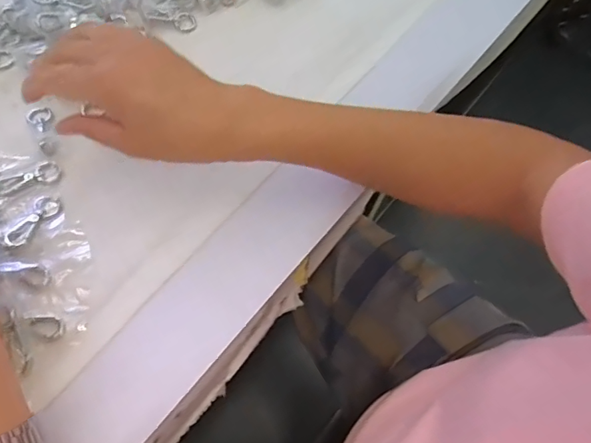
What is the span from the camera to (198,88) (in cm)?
35.3

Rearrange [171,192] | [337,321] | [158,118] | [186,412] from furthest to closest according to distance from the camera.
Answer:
[337,321] → [171,192] → [186,412] → [158,118]

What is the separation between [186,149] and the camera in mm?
365

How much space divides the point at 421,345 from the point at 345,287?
0.344 feet

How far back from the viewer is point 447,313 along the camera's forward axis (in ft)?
1.83

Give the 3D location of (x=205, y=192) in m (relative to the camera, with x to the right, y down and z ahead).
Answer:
(-0.080, -0.026, 0.431)

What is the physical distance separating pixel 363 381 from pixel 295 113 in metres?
0.36

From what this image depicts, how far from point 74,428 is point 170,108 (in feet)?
0.81

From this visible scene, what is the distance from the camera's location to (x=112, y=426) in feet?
1.20

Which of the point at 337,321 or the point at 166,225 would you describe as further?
the point at 337,321

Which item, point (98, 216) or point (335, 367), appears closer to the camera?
point (98, 216)

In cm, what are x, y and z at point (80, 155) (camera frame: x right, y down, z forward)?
(-19.7, -6.1, 43.9)

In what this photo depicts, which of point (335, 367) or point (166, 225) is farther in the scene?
point (335, 367)

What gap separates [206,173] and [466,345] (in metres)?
0.33

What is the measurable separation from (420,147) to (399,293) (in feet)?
0.69

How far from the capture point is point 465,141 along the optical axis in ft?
1.28

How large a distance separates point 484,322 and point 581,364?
325mm

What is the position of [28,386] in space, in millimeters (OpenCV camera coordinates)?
(-197, 122, 351)

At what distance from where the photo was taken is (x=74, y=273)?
390 mm

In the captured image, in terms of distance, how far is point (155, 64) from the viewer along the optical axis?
0.34 metres

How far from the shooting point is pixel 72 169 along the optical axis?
433mm

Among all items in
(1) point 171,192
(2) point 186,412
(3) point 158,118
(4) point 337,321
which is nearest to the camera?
(3) point 158,118

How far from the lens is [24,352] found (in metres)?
0.36
